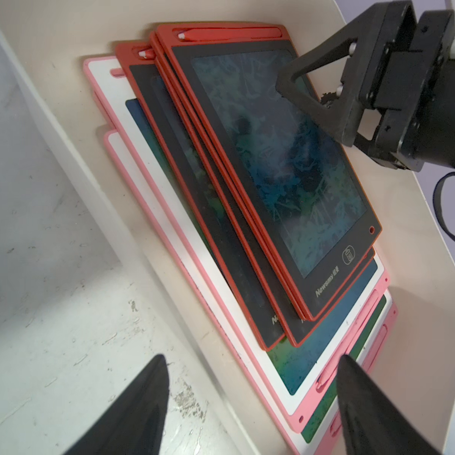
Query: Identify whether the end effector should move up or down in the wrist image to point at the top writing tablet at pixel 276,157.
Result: Up.
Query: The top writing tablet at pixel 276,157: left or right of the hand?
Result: Right.
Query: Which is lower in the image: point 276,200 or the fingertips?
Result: The fingertips.
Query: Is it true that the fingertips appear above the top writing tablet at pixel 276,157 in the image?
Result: No.
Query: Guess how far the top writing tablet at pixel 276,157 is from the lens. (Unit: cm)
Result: About 20.4 cm.
